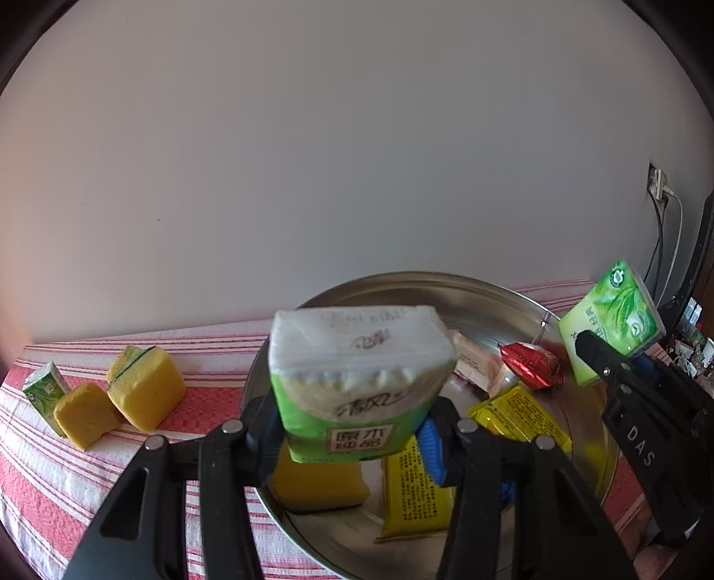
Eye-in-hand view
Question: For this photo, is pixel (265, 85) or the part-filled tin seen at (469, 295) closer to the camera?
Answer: pixel (265, 85)

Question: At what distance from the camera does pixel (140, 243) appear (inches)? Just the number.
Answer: 9.7

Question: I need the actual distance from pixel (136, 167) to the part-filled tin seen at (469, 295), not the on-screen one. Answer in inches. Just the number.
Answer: 15.3

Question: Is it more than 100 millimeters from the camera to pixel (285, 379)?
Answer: no

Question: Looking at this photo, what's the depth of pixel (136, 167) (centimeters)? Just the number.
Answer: 19.9

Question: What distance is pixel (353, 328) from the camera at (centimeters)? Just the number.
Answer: 7.4

